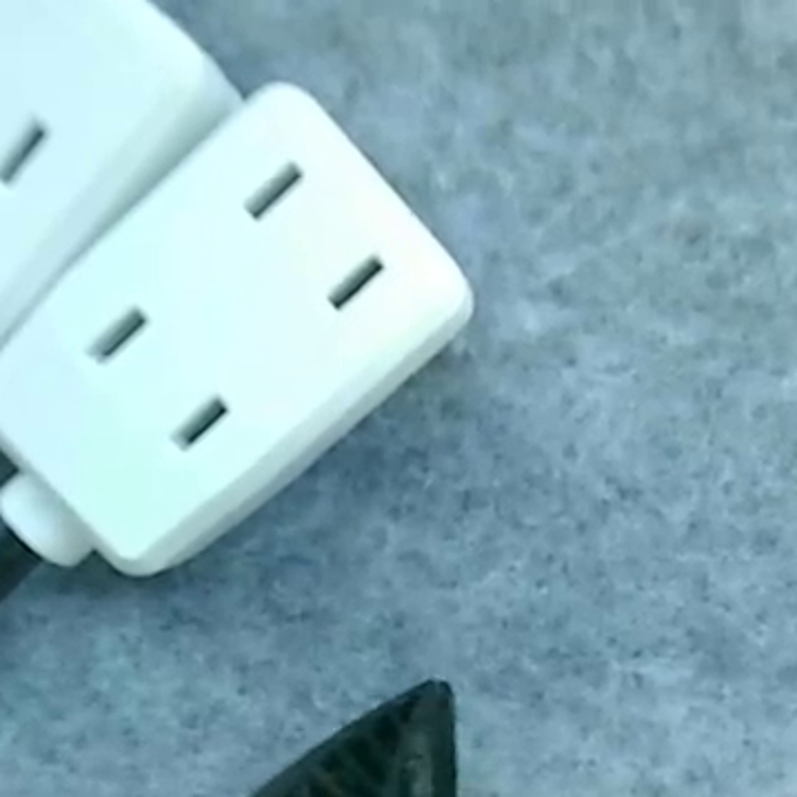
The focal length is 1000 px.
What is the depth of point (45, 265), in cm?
9.9
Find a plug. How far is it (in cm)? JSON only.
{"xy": [269, 294], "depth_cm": 10.0}
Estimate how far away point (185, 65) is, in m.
0.097
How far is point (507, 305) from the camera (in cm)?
11.8
